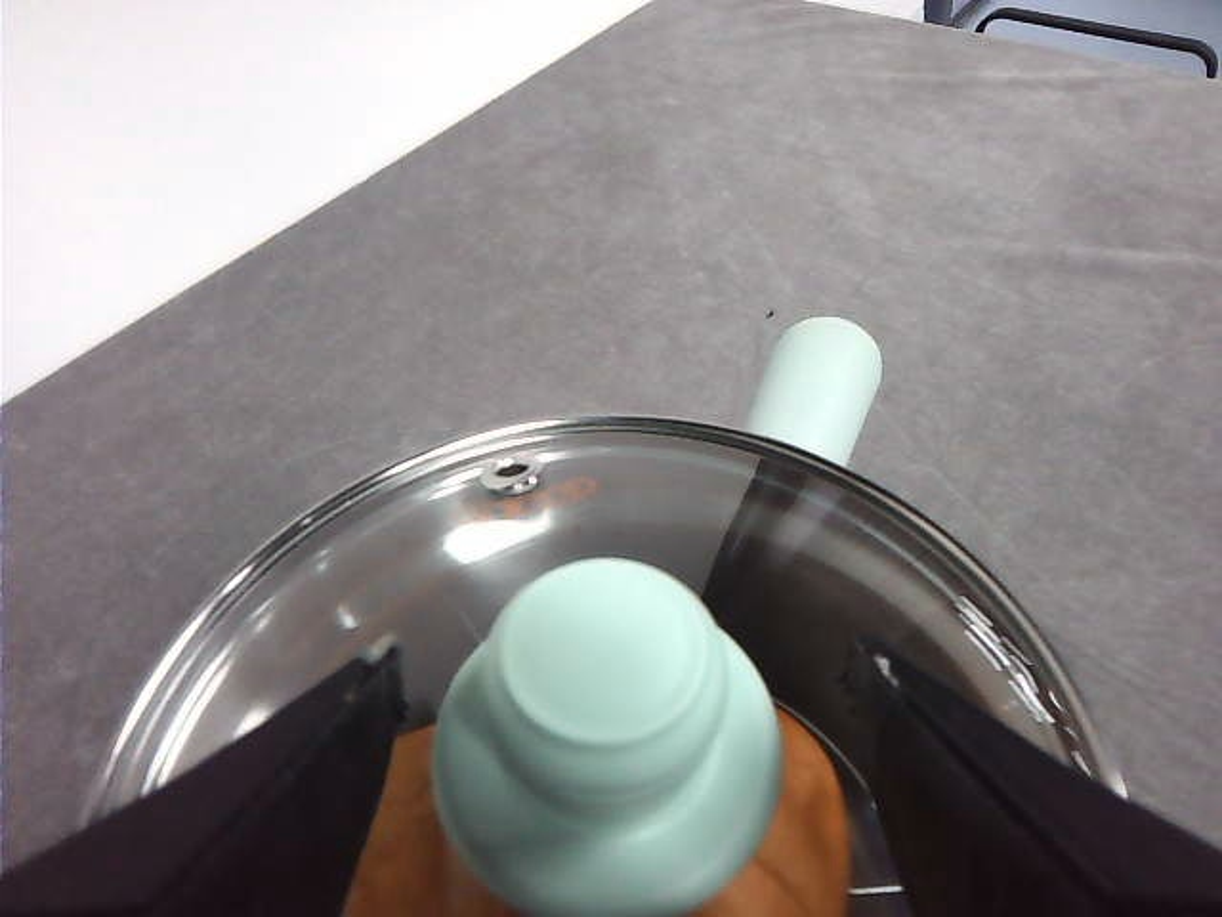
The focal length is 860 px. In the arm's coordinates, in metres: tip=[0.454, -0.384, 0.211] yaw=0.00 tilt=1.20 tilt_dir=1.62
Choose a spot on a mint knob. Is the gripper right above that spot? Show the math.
Mint knob: at (610, 736)
Where the gripper would land: (632, 667)
Error right in the picture ≈ -0.002 m
Error up in the picture ≈ -0.016 m
Picture right, in the arm's axes = (cos(yaw), sin(yaw)) = (cos(0.00), sin(0.00)) = (1.000, 0.000)
Picture up, in the arm's axes = (-sin(yaw), cos(yaw)) = (0.000, 1.000)
Move = error right × picture right + error up × picture up = -0.002 × (1.000, 0.000) + (-0.016) × (0.000, 1.000) = (-0.002, -0.016) m
Goal = tip + move = (0.454, -0.384) + (-0.002, -0.016) = (0.452, -0.400) m
Distance to move = √((-0.002)² + (-0.016)²) = 0.016 m
Lined up (within 0.02 m)? 0.016 < 0.02, so yes
